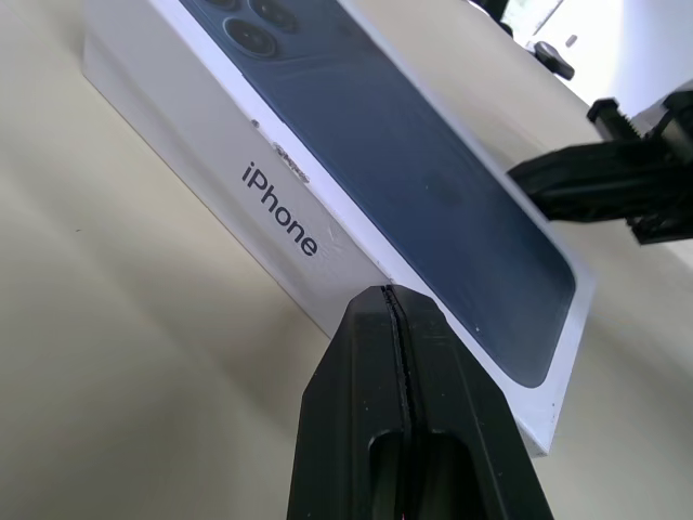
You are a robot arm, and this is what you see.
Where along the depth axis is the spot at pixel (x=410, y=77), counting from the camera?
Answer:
Around 17.4 cm
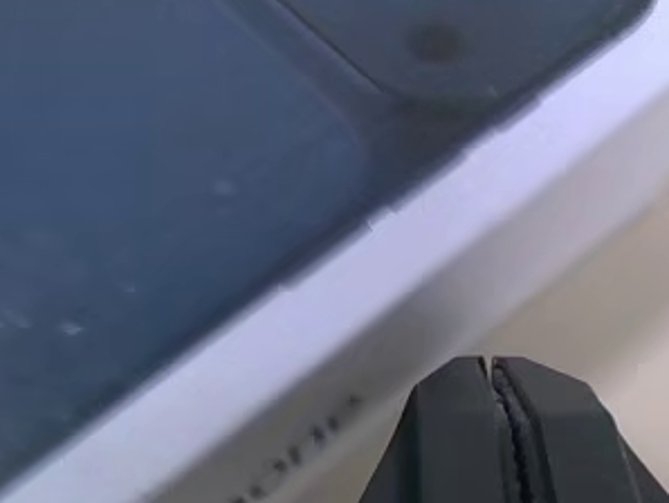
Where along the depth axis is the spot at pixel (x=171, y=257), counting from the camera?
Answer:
Around 9.4 cm
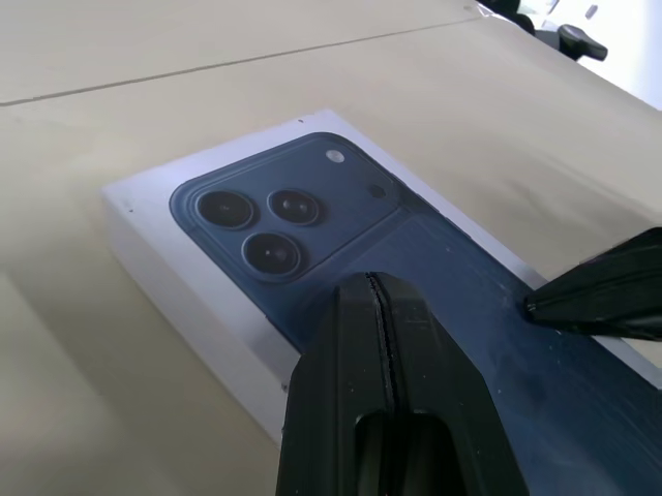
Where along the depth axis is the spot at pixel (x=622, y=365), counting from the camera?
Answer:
Around 12.7 cm
